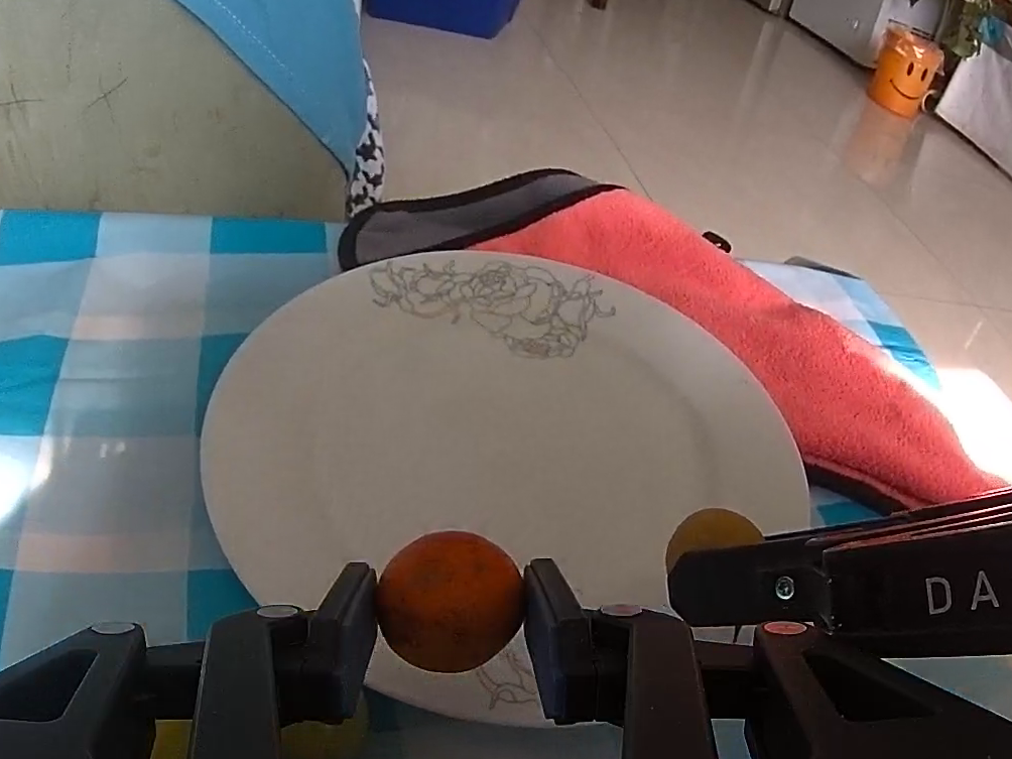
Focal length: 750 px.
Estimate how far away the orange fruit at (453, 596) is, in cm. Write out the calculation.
Actual span: about 2.7 cm
Endpoints: (397, 653), (501, 549)
Span in the image = sqrt((501 - 397)^2 + (653 - 549)^2) = 147 px
Distance from the camera = focal length * actual span / span in the image = 750 * 2.7 / 147 = 13.8 cm
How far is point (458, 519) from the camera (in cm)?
23.2
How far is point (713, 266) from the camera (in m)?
0.321
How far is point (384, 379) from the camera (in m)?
0.271
